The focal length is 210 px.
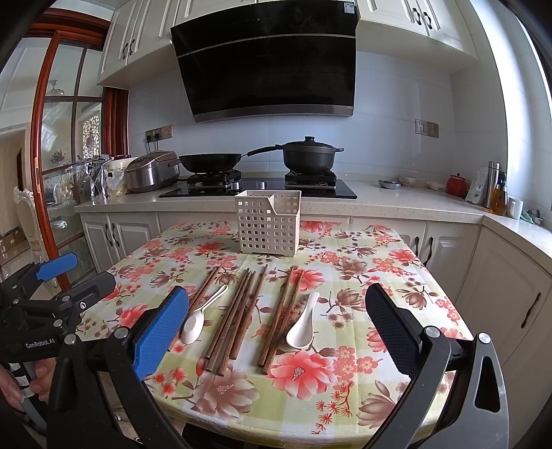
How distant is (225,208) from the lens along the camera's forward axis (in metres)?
0.698

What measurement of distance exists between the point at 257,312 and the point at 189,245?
0.353 meters

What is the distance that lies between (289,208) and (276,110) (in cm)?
73.8

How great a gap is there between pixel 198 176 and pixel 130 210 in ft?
1.187

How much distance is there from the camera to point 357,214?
24.87 inches

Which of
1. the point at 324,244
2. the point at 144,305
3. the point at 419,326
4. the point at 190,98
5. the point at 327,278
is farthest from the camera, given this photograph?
the point at 190,98

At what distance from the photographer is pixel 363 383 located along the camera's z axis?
7.64 inches

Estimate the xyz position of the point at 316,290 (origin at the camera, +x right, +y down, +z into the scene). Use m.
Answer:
(0.074, 0.117, 0.389)

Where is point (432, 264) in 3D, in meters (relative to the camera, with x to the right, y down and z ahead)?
(0.613, 0.140, 0.670)

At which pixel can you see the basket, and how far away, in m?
(267, 226), 0.501 m

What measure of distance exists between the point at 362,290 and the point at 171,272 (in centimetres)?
41.9

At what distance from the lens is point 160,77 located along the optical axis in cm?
109.2

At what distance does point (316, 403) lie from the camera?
0.177 metres

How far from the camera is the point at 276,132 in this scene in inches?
45.17

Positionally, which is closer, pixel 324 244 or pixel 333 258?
pixel 333 258

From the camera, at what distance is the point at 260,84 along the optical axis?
35.64 inches

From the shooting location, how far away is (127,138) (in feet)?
4.246

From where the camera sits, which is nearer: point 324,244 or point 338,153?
point 324,244
